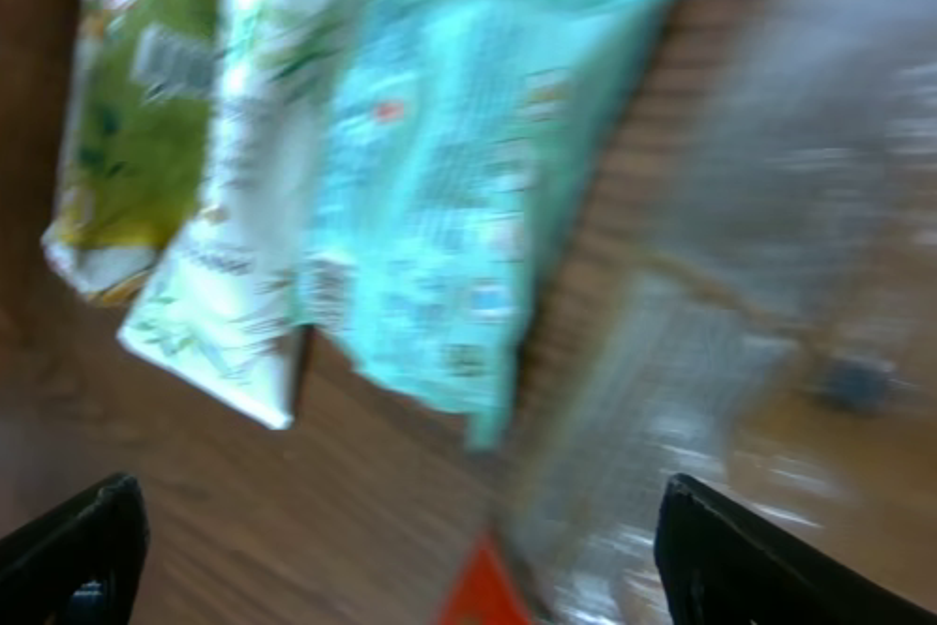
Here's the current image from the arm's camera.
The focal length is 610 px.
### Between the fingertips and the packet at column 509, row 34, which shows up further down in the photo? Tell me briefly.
In the photo, the fingertips appear further down.

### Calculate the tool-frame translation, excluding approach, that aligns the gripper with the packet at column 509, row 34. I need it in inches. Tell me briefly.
Go 1.0 inches right and 2.6 inches up.

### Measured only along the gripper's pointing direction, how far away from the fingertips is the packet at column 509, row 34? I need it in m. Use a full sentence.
The approach depth from the fingertips to the packet at column 509, row 34 is about 0.082 meters.

